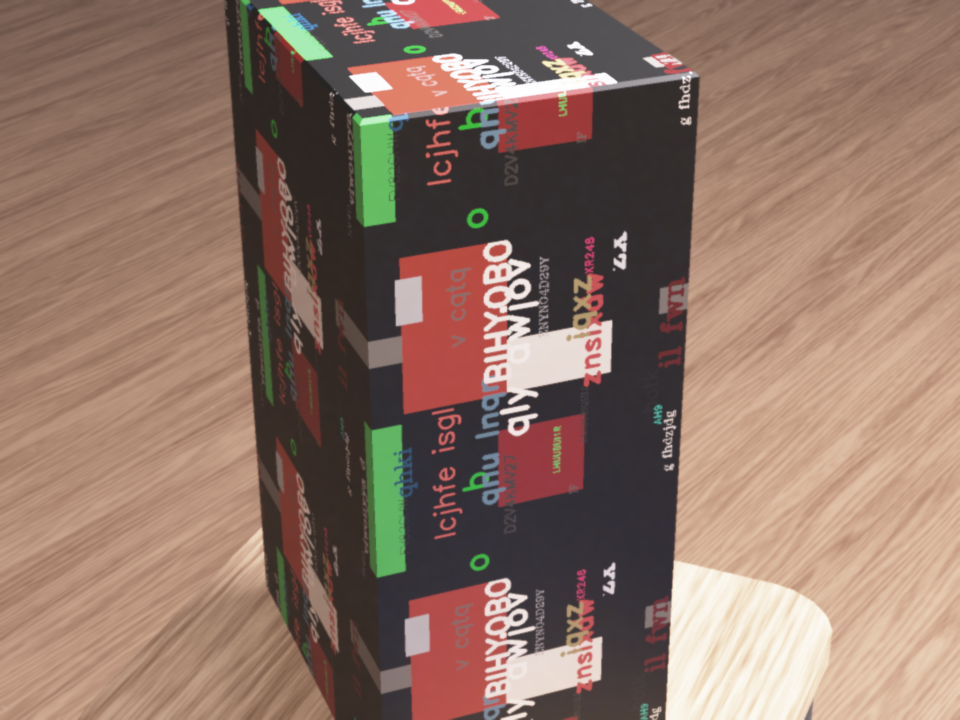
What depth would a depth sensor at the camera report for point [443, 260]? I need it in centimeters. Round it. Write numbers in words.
thirty-four centimetres
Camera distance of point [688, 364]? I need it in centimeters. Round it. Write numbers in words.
one hundred five centimetres
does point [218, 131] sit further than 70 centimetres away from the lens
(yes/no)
yes
